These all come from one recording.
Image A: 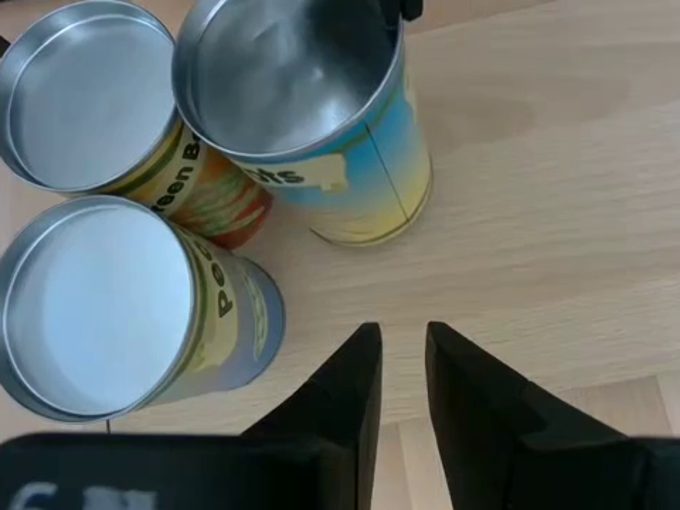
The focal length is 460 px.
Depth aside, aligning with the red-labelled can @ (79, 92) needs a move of 104 millimetres left and 56 millimetres up.
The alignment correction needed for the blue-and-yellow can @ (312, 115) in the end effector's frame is 24 millimetres left and 49 millimetres up.
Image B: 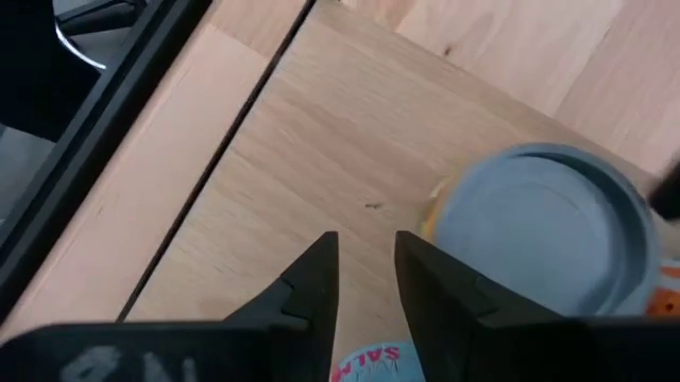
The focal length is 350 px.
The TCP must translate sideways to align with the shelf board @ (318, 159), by 18 millimetres left.
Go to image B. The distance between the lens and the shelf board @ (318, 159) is 138 millimetres.
